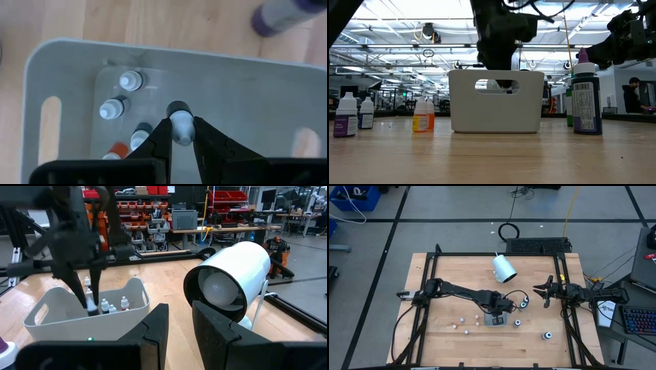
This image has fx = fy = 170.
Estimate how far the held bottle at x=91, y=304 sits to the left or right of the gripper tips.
Probably 14.0 centimetres to the left.

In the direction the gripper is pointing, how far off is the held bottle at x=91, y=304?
Still 16.1 centimetres.

